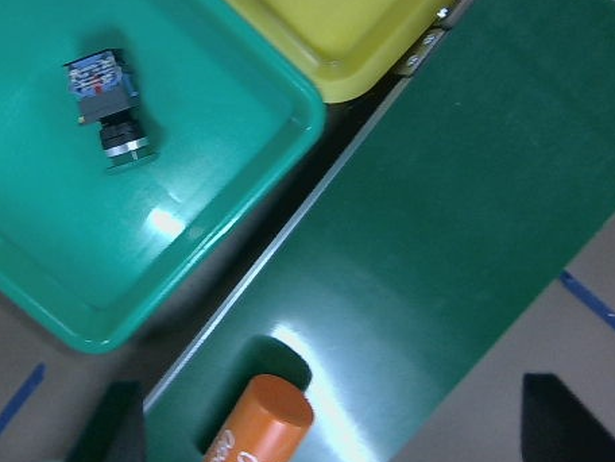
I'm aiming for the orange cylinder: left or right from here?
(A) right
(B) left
B

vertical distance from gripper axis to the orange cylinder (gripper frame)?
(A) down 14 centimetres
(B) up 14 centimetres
A

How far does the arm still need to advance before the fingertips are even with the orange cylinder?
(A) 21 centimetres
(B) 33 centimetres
A

